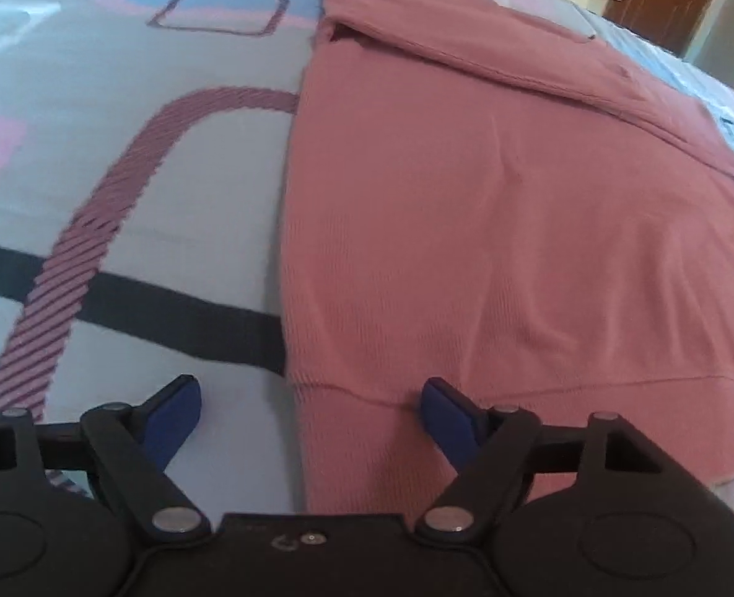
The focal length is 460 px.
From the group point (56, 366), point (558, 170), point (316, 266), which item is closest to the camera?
point (56, 366)

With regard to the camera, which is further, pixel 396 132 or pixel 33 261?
pixel 396 132

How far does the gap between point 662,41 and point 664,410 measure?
3854 mm

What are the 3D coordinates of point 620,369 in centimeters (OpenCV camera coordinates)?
(11.6, 3.3, 18.5)

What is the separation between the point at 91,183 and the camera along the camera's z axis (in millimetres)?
181

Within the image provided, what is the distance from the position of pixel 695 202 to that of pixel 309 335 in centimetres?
33.4

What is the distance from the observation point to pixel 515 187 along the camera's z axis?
24.1 cm

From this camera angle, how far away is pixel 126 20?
0.278m

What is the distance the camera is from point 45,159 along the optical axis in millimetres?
183

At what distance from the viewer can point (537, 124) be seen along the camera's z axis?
0.956 ft

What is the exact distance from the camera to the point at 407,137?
245 mm

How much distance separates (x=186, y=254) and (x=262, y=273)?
0.105ft

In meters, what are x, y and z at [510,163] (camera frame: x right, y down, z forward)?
(0.086, -0.078, 0.253)

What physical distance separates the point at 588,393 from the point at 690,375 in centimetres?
7.8

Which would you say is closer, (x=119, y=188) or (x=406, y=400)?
(x=406, y=400)

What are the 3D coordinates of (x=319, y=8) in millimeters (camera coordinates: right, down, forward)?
(-36, -251, 340)

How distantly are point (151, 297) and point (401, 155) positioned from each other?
14.7cm

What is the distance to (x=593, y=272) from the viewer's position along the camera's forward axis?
215mm

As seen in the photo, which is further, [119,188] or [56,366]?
[119,188]

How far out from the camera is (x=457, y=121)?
26.7 cm

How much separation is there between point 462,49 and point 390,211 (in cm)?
22.0

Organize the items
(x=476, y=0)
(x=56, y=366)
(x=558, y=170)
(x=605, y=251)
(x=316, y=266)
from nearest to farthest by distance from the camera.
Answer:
(x=56, y=366)
(x=316, y=266)
(x=605, y=251)
(x=558, y=170)
(x=476, y=0)

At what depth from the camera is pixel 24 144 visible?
0.185 meters
